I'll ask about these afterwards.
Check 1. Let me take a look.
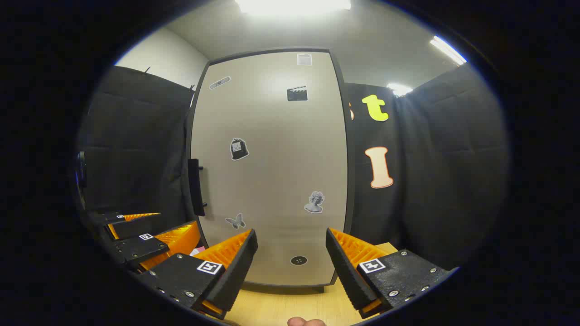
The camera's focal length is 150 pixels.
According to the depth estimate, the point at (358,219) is 97.3cm from the camera.
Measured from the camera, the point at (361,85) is 106.5cm away.
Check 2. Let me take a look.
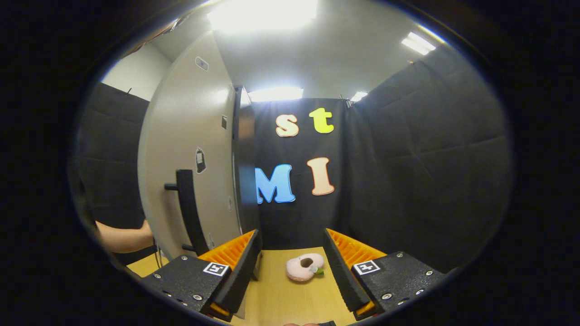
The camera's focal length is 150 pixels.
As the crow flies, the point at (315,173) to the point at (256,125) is 62.0cm.
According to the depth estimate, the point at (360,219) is 86.7cm from the camera.
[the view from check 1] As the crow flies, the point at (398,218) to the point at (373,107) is 101.5cm.
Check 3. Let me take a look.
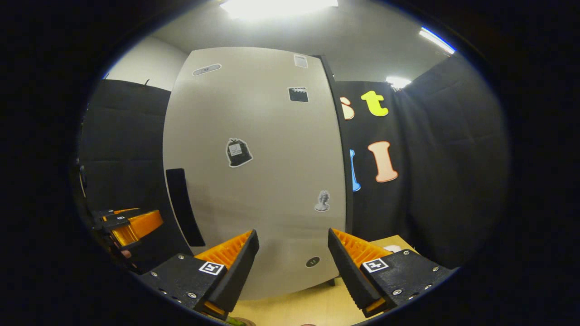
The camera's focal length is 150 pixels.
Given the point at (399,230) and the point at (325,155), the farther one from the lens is the point at (399,230).
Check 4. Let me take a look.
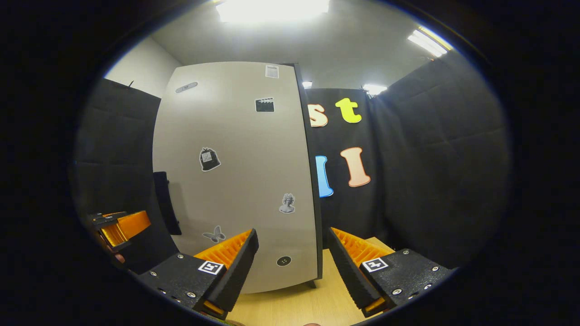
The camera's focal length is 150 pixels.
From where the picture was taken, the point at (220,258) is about 8.1cm away.
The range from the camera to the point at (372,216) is 85.4cm.
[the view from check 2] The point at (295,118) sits 115.6cm from the camera.
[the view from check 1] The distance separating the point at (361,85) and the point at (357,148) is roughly 73.0cm.
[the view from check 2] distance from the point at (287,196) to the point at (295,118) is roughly 70.9cm
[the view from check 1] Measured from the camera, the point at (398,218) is 73.5cm away.
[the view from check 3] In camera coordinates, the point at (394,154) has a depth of 81.1cm.
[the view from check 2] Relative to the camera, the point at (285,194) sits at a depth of 97.4cm.
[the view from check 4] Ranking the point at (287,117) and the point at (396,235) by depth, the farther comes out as the point at (396,235).
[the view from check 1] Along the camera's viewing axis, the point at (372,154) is 98.9cm out.
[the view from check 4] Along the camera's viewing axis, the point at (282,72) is 31.8cm out.
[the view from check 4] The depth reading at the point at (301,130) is 32.6cm.
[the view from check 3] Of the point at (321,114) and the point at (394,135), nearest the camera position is the point at (321,114).
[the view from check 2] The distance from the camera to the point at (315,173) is 103.0cm.
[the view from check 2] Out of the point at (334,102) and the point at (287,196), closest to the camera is the point at (287,196).
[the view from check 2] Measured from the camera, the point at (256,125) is 109.8cm away.
